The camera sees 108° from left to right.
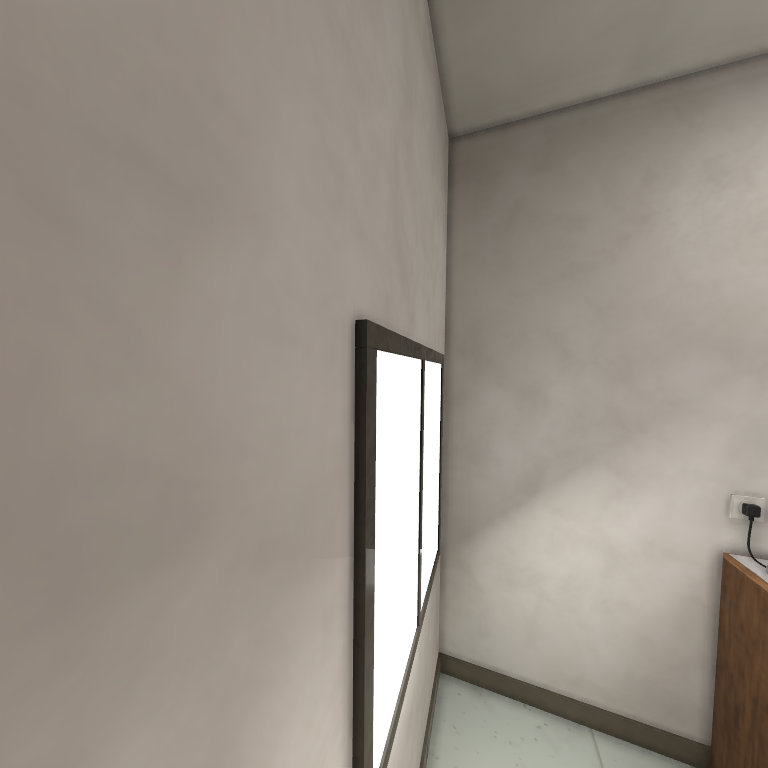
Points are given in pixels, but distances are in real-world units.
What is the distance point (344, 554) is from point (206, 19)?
1.728 ft

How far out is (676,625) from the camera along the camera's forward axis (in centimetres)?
104.0

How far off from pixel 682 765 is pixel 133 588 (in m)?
2.003

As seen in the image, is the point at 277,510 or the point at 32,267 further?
the point at 277,510

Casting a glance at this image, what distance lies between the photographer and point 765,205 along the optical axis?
0.922m

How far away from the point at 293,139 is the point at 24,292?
0.258 m

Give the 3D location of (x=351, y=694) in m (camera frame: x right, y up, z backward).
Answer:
(-0.049, -0.473, -0.424)

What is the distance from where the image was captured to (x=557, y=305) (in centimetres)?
113.4

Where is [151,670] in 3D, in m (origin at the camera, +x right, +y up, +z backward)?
(-0.136, -0.167, -0.163)

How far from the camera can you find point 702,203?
3.198 ft

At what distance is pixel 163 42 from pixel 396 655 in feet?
2.997

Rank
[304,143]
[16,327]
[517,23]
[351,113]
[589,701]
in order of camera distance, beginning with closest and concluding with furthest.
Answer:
[16,327]
[304,143]
[351,113]
[517,23]
[589,701]

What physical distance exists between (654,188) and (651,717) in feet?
6.578

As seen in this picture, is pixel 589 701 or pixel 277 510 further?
pixel 589 701

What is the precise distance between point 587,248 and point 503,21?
75.4cm

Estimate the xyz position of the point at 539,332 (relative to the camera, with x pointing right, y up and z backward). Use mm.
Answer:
(648, 214, -1160)

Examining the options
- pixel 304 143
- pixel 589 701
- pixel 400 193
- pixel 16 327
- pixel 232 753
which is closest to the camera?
pixel 16 327

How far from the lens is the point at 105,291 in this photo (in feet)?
0.456

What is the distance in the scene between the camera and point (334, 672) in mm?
372

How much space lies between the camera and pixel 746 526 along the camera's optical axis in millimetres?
965

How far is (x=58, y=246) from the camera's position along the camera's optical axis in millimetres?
123

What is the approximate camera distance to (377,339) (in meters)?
0.435

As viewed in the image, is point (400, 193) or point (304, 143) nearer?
point (304, 143)
